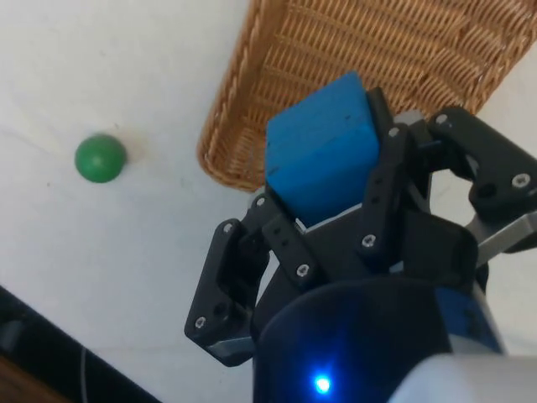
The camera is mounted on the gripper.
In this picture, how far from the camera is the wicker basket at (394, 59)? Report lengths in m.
around 0.41 meters
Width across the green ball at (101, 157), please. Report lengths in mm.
around 47 millimeters
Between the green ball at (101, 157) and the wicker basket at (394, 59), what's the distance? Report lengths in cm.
around 27 centimeters
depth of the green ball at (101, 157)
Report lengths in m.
around 0.46 meters
